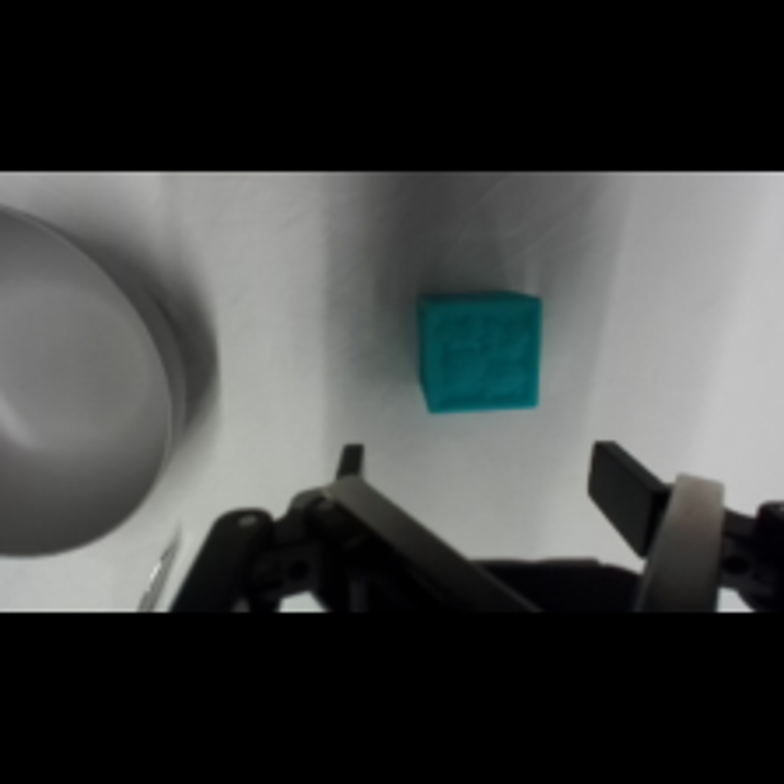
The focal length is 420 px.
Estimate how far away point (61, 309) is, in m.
0.24
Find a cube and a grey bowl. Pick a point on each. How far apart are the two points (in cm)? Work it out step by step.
Cube: at (477, 351), depth: about 20.2 cm
Grey bowl: at (71, 386), depth: about 25.2 cm
Difference in the image plane: about 23.3 cm
Depth difference = 25.2 - 20.2 = 5.0 cm
Straight-line distance = sqrt(difference in the image plane^2 + depth difference^2) = sqrt(23.3^2 + 5.0^2) = 23.8 cm
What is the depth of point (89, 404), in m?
0.26
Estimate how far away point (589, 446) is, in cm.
27.1
